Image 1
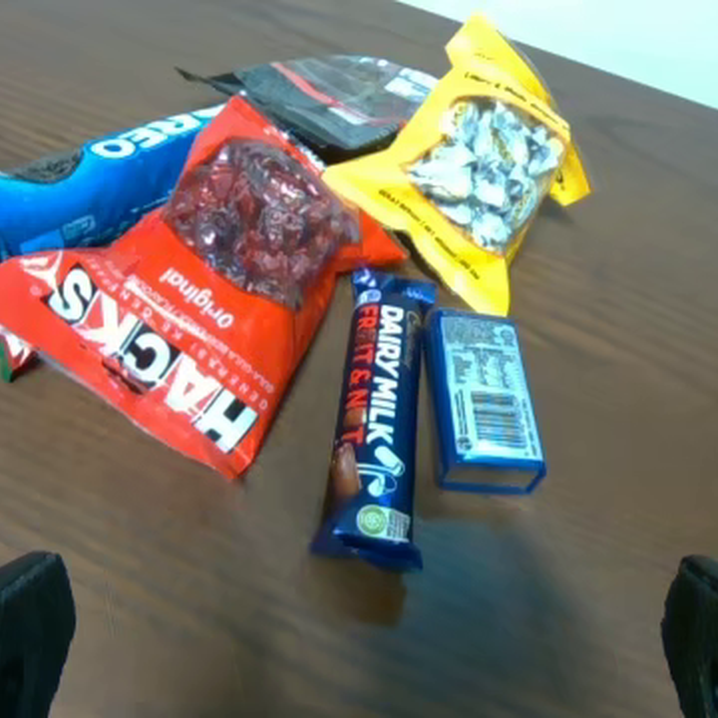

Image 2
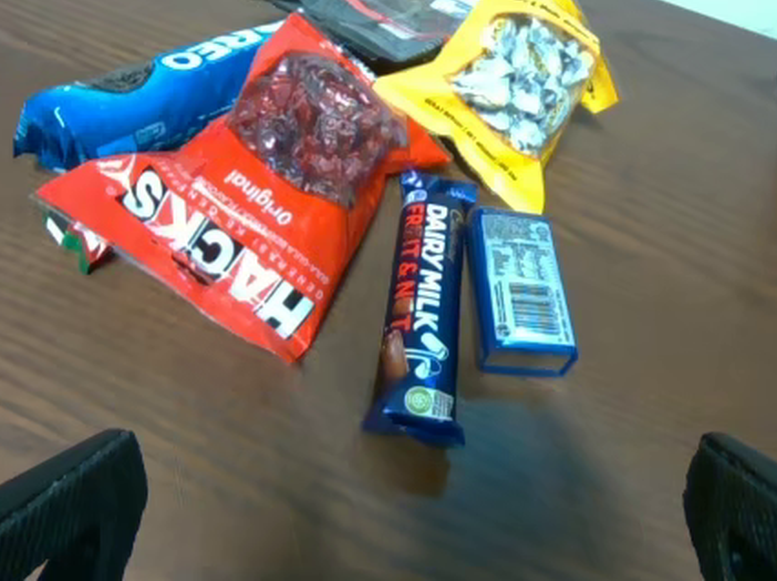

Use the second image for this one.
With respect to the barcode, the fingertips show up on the left side of the frame.
